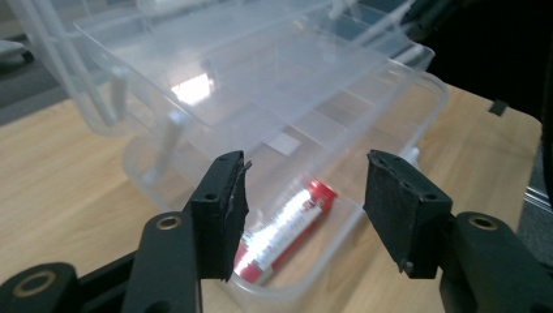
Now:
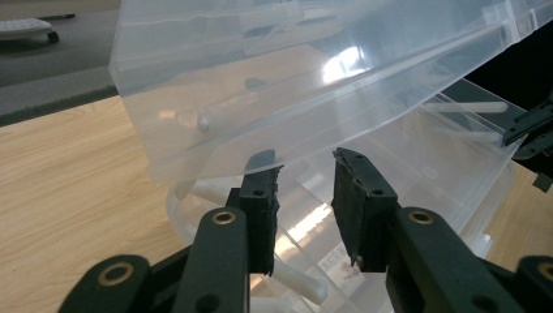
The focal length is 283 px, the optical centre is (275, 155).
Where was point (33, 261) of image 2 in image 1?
[27, 239]
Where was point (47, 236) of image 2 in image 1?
[36, 218]
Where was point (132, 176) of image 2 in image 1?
[107, 159]
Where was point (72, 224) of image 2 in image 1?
[57, 206]
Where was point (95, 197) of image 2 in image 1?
[76, 181]
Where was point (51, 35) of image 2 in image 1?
[26, 55]
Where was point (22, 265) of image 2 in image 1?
[18, 243]
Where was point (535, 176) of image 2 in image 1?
[491, 104]
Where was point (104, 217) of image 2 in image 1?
[86, 195]
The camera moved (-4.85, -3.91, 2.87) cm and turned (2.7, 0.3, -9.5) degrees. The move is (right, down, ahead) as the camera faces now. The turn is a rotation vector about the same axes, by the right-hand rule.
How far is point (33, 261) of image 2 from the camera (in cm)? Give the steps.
In image 1: (27, 239)
Lens distortion: small
With the camera's turn undone = (27, 239) rotated by (-2.7, -0.3, 9.5) degrees = (10, 211)
Disparity in y = 211 - 261 = -50 px
Pixels from centre = 211 - 155 = 56 px
Depth = (focal length * move down - pixels from centre * move ahead) / disparity = (283 * (-3.91) - 56 * 2.87) / (-50) = (-1106.53 - 160.72) / (-50) = -1267.25 / (-50) = 25.3 cm
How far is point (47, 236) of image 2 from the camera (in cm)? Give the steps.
In image 1: (36, 218)
Lens distortion: small
With the camera's turn undone = (36, 218) rotated by (-2.7, -0.3, 9.5) degrees = (23, 191)
Disparity in y = 191 - 236 = -45 px
Pixels from centre = 191 - 155 = 36 px
Depth = (focal length * move down - pixels from centre * move ahead) / disparity = (283 * (-3.91) - 36 * 2.87) / (-45) = (-1106.53 - 103.32) / (-45) = -1209.85 / (-45) = 26.9 cm
